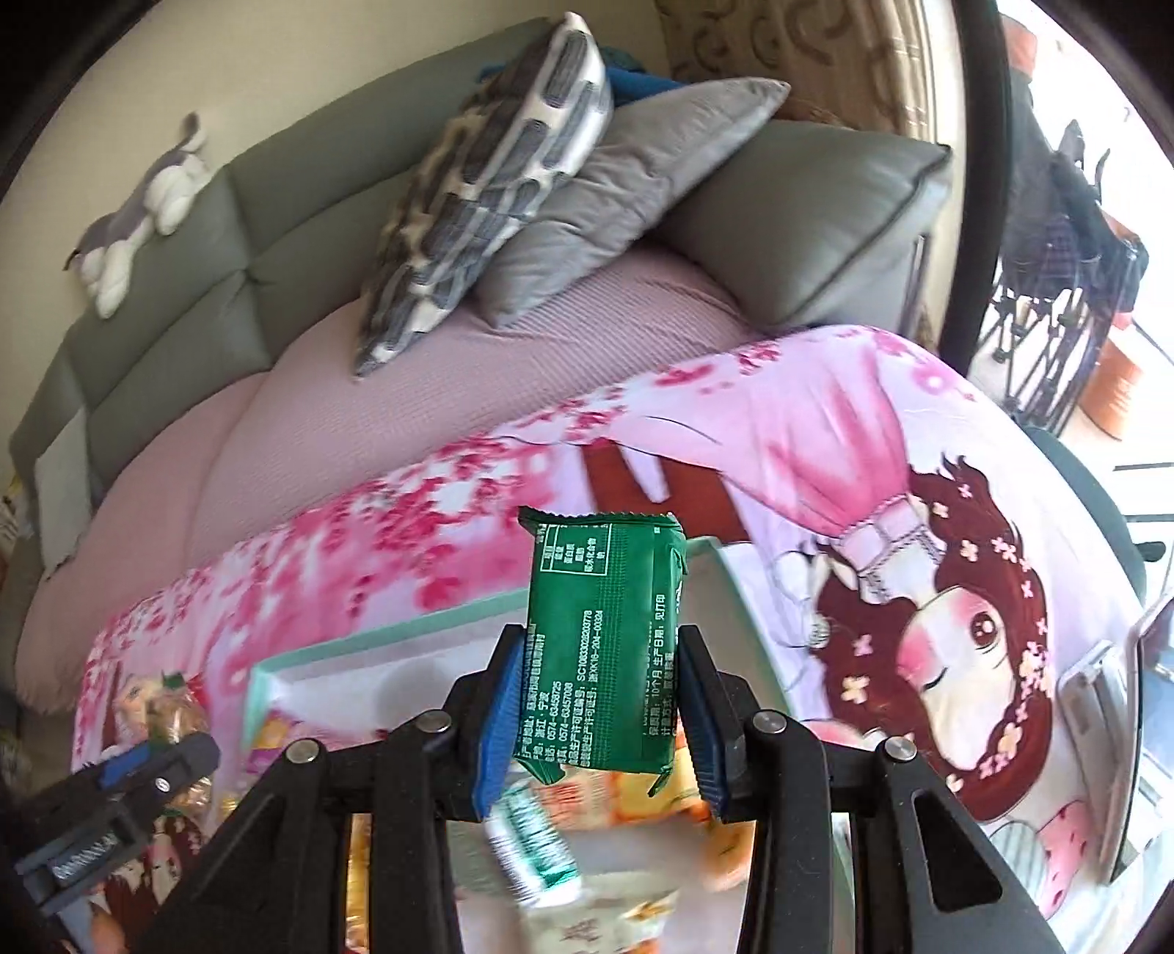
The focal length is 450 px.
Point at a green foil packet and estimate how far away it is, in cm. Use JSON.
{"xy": [605, 574], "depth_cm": 11.2}
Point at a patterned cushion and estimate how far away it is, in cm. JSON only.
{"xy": [486, 190], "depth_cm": 29.8}
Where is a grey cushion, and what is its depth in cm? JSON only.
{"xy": [662, 144], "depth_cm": 31.5}
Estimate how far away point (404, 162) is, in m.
0.590
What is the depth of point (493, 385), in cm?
36.4
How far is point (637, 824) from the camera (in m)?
0.158
